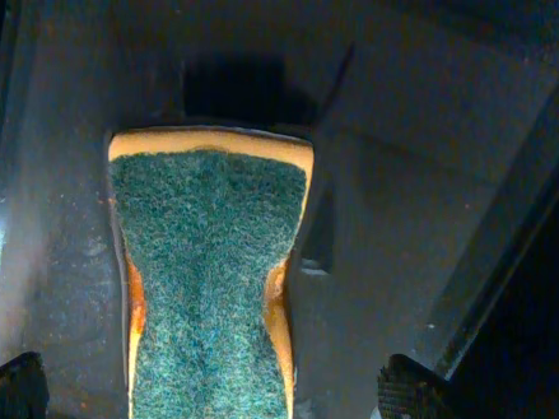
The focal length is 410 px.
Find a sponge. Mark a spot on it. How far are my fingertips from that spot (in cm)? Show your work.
Where the fingertips would meet: pixel (216, 377), depth ~ 9.5 cm
Sponge: pixel (212, 184), depth ~ 10.7 cm
Forward = object depth - fingertip depth = 10.7 - 9.5 = 1.2 cm
Right of the fingertips ~ -0.1 cm
Down from the fingertips ~ -4.6 cm
Distance = sqrt(forward**2 + right**2 + down**2) = sqrt(1.2**2 + (-0.1)**2 + (-4.6)**2) = 4.8 cm
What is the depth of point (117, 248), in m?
0.143
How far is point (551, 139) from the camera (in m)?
0.128
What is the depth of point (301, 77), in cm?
12.4
